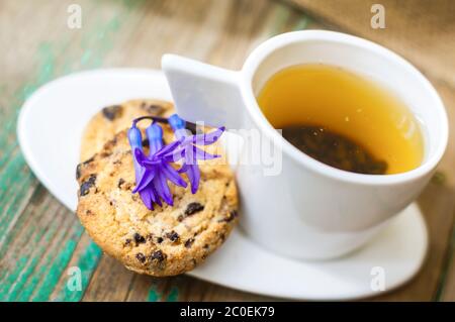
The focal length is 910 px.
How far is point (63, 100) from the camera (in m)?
0.413
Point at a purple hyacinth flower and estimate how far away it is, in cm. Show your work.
Pixel: (154, 167)
Edge pixels: (148, 127), (160, 205)
Apparent size = √((160 - 148)² + (205 - 127)²) = 79 px
Real size ≈ 3.2 cm
Distance = focal length × real size / apparent size = 910 × 3.2 / 79 = 36.9 cm
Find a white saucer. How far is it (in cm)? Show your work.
Pixel: (239, 253)
Edge pixels: (26, 105), (387, 290)
Apparent size = √((387 - 26)² + (290 - 105)²) = 406 px
Real size ≈ 17.8 cm
Distance = focal length × real size / apparent size = 910 × 17.8 / 406 = 39.9 cm
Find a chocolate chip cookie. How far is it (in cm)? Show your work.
Pixel: (143, 224)
Edge pixels: (84, 143), (209, 252)
Apparent size = √((209 - 84)² + (252 - 143)²) = 166 px
Real size ≈ 6.7 cm
Distance = focal length × real size / apparent size = 910 × 6.7 / 166 = 36.7 cm
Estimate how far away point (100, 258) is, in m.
0.397
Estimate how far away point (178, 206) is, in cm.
37.0
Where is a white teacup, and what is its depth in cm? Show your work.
Pixel: (303, 180)
Edge pixels: (166, 55), (400, 210)
Apparent size = √((400 - 166)² + (210 - 55)²) = 281 px
Real size ≈ 11.0 cm
Distance = focal length × real size / apparent size = 910 × 11.0 / 281 = 35.6 cm
